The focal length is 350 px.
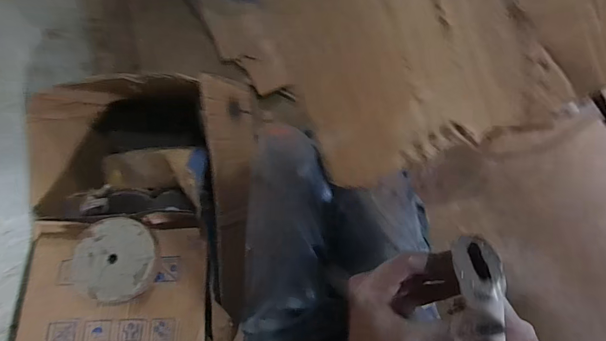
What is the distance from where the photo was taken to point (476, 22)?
0.451 ft

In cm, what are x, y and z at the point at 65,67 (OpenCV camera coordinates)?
(-55.1, -23.9, 81.0)

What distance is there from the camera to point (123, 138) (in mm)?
876

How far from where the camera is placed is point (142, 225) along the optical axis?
679mm

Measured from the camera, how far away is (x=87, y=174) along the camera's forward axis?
2.619ft

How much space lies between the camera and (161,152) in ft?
2.332

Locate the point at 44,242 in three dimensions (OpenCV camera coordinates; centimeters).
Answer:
(-53.4, 14.9, 72.0)

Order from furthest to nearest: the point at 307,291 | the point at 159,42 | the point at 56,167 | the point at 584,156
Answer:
the point at 159,42 > the point at 584,156 > the point at 56,167 > the point at 307,291

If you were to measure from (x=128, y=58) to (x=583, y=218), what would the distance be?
123.5 centimetres

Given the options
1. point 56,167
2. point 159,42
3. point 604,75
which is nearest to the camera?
point 604,75

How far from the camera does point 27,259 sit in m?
0.688

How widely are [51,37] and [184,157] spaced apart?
442 millimetres

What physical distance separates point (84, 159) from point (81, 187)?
0.062 m

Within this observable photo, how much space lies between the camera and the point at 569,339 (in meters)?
0.878

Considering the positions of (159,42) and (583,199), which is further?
(159,42)

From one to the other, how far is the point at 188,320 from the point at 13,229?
37.0 centimetres

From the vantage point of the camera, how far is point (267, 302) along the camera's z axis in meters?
0.497

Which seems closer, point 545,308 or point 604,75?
point 604,75

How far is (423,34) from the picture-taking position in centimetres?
13.5

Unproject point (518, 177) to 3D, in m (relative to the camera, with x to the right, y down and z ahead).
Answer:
(0.537, 0.018, 0.870)

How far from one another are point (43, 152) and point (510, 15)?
32.00 inches

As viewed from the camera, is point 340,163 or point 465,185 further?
point 465,185

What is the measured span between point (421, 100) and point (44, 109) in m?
0.785
